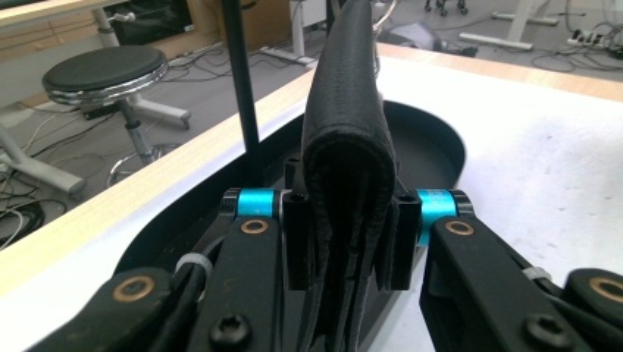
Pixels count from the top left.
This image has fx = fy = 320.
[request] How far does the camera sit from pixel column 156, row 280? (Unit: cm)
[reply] 6.1 centimeters
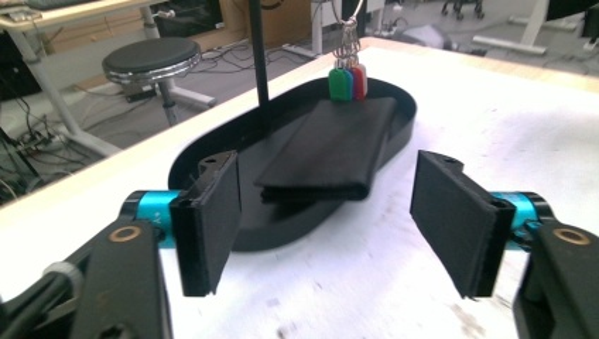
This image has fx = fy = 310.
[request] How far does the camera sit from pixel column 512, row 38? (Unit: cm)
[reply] 238.5 centimeters
